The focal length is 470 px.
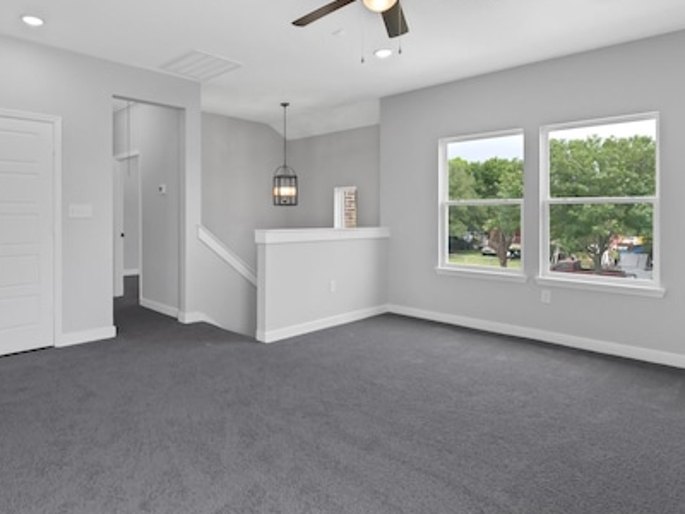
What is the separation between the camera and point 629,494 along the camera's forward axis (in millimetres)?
2446

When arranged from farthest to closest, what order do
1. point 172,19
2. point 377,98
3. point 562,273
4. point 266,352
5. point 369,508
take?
point 377,98 > point 562,273 > point 266,352 > point 172,19 > point 369,508

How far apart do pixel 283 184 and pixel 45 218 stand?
156 inches

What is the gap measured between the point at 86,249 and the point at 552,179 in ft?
15.3

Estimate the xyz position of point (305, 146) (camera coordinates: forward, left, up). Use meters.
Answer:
(8.09, 0.69, 1.95)

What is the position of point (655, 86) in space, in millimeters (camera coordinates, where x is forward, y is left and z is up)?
(4384, -2602, 1476)

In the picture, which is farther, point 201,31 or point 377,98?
point 377,98

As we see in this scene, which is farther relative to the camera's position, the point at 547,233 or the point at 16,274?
the point at 547,233

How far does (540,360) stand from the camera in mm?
4460

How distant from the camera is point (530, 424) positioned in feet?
10.3

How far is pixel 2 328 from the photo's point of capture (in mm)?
3674

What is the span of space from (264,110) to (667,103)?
4662 millimetres

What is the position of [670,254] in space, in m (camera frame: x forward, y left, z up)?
(4.45, -2.67, 0.05)

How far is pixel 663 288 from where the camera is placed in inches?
177

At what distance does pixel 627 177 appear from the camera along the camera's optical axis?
4648 mm

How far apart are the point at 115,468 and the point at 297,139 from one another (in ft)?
22.2

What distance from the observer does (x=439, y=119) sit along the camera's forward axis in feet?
18.5

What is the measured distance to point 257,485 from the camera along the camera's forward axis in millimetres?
2208

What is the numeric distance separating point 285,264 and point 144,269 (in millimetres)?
2431

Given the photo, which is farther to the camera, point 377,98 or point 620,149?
point 377,98

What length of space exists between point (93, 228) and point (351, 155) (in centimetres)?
435

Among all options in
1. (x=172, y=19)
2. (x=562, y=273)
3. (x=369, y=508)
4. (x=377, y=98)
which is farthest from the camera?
(x=377, y=98)

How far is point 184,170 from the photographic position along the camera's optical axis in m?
5.01
